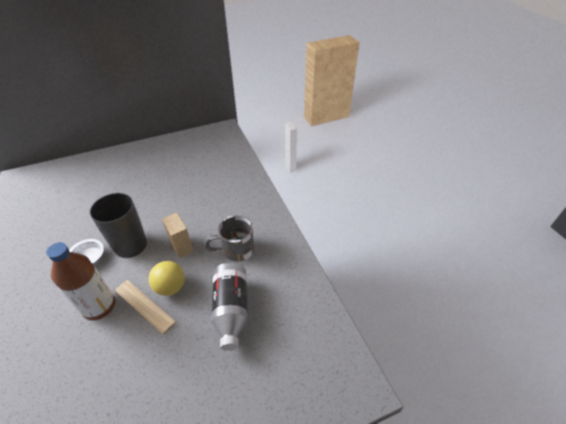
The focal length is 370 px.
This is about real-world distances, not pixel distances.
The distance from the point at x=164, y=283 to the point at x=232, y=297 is 136 mm.
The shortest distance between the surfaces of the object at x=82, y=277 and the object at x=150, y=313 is 6 mm.
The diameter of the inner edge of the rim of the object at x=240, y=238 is 67 mm.
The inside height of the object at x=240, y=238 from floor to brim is 67 mm.
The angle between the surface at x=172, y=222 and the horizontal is 0 deg.
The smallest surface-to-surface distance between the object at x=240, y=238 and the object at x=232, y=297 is 46 mm.
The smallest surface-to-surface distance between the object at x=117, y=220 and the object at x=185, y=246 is 46 mm.
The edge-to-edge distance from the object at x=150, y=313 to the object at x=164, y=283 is 19 mm.
